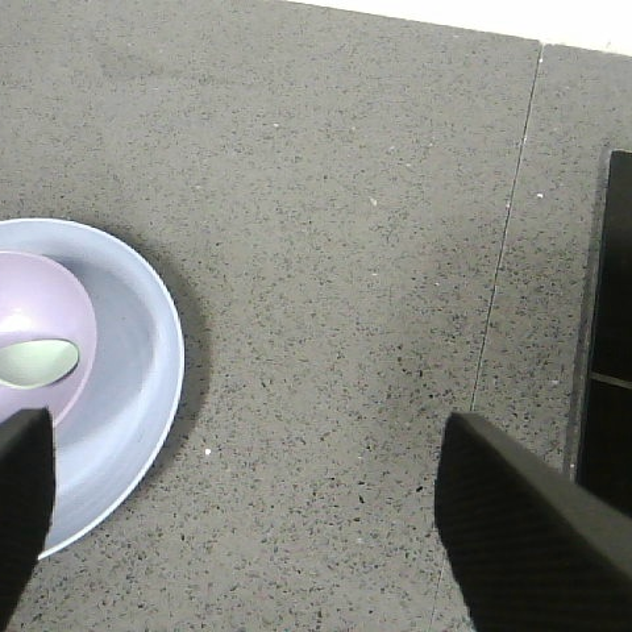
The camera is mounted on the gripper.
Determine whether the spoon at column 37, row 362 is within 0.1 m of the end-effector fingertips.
Nope.
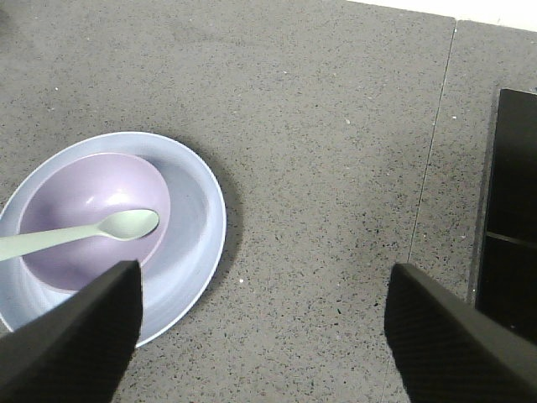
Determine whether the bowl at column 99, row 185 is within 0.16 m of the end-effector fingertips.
Nope.
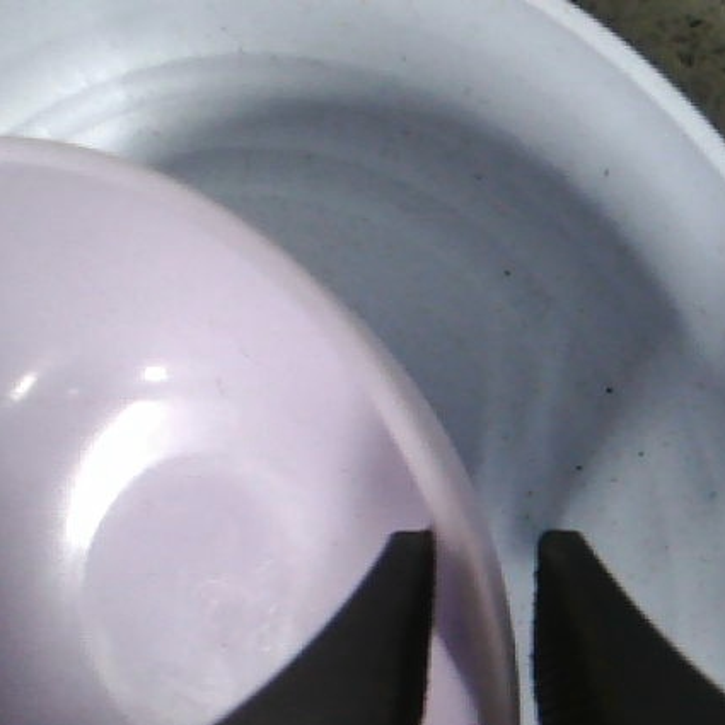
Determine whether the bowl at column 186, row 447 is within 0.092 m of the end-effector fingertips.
Yep.
